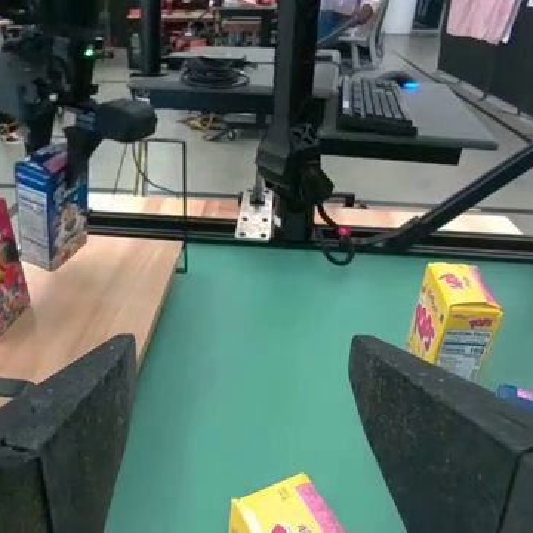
Prompt: Which border of the image, right or left, is nearer to the blue box at (54, 199)?
Response: left

Prompt: If you stood in front of the camera, facing it, which way, right or left, would you turn your head to look straight at the blue box at (54, 199)?
Response: right

